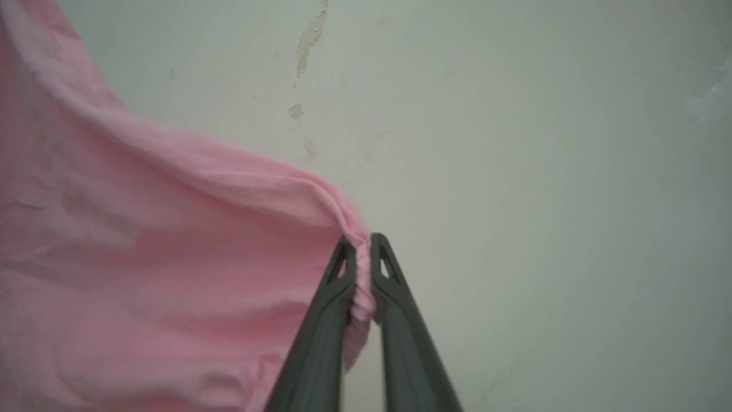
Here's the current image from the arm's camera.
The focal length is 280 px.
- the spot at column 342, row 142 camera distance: 29.7 cm
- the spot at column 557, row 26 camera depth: 27.9 cm
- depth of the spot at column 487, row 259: 26.7 cm
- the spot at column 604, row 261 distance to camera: 25.4 cm
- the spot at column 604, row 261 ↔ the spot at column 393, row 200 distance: 20.2 cm
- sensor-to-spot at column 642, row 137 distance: 25.8 cm
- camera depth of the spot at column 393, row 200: 28.5 cm
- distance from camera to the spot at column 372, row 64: 29.7 cm
